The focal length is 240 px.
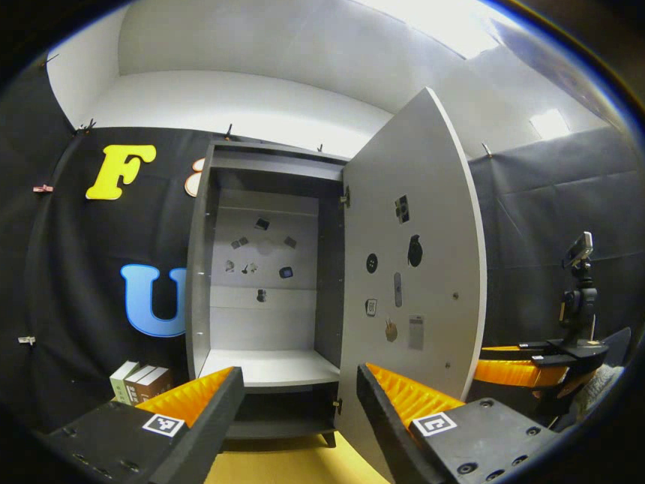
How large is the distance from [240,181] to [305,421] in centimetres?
81.2

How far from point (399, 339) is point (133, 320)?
3.034ft

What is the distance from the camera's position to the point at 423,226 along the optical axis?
0.333m

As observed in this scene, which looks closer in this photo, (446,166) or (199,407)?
(199,407)

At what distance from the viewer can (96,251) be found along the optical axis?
2.111 feet

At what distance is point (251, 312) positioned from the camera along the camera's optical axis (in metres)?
0.739

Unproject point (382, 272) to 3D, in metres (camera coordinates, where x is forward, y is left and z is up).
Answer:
(0.426, -0.110, -0.061)

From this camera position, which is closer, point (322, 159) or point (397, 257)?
point (397, 257)

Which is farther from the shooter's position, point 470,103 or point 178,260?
point 470,103

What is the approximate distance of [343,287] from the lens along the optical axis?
1.982 ft

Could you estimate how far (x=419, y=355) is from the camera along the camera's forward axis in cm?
28.8

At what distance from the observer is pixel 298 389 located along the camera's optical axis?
2.231 feet

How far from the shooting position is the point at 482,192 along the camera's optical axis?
36.66 inches

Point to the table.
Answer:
(271, 477)

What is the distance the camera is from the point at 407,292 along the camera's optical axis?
34.8 cm

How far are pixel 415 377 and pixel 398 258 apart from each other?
0.215m

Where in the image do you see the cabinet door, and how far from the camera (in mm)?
(413,282), 338 mm

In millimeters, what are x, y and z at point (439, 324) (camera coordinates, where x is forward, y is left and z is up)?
(270, -156, -118)

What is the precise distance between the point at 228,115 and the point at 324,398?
1.591 metres
